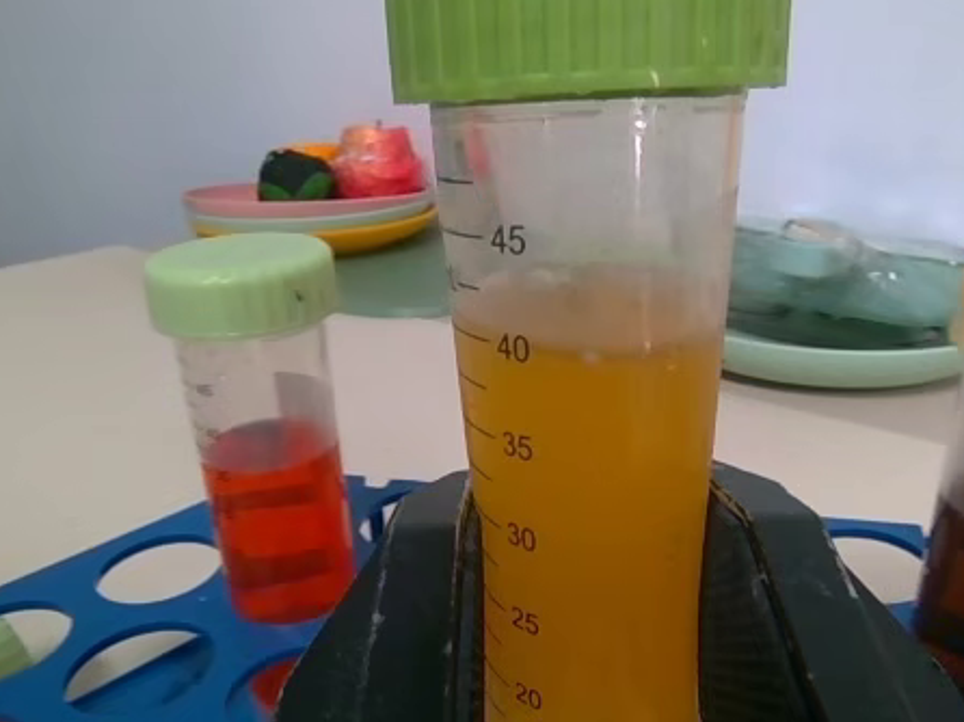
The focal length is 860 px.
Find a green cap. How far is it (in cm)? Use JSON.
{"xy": [500, 11], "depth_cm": 6.1}
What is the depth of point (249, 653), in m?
0.17
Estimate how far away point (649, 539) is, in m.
0.08
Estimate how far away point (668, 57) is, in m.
0.06
